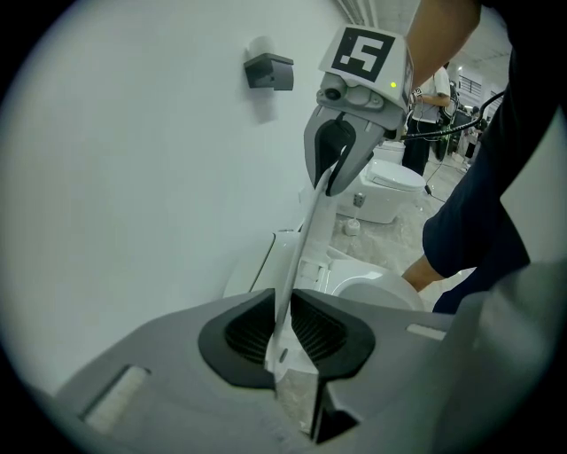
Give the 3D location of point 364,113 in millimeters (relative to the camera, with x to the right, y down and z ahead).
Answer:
(94, -127, 113)

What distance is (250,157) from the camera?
0.49 metres

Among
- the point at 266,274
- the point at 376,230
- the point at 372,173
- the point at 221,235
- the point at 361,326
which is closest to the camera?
the point at 361,326

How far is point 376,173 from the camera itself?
31.28 inches

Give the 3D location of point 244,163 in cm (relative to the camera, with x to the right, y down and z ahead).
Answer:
(-14.6, -23.4, 47.9)

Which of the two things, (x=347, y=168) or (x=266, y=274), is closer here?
(x=347, y=168)

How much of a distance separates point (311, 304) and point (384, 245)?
3.693 feet

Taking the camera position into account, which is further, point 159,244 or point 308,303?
point 159,244

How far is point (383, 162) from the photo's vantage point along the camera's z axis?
916 millimetres

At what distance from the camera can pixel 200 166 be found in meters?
0.35

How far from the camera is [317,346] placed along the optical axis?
71 millimetres

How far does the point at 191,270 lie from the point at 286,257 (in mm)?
348

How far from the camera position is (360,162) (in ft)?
0.45

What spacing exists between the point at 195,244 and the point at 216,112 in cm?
43.4

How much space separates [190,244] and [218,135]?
364 mm

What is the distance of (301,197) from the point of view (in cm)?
97.4

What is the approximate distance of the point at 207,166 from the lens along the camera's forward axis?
1.200 ft

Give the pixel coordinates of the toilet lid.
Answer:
(306, 254)
